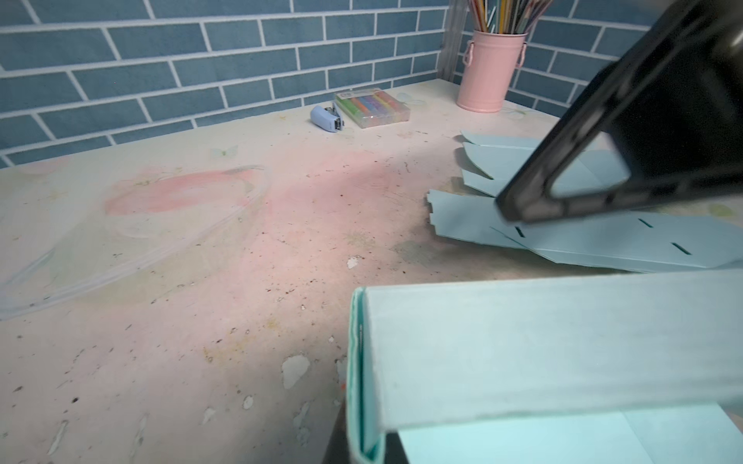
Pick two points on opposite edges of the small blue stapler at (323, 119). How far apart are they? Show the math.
Real size ~ 5.4 cm
Edge pixels: (312, 122), (341, 115)
Apparent size = sqrt((341 - 312)**2 + (122 - 115)**2) = 30 px
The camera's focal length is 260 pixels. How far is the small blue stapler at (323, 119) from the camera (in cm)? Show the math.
Distance from the camera = focal length * real size / apparent size = 260 * 5.4 / 30 = 46.8 cm
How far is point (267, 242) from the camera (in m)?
0.27
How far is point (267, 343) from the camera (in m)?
0.19
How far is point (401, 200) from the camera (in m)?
0.32
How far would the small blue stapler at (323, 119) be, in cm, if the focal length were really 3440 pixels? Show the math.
Distance from the camera = focal length * real size / apparent size = 3440 * 5.4 / 30 = 619.2 cm
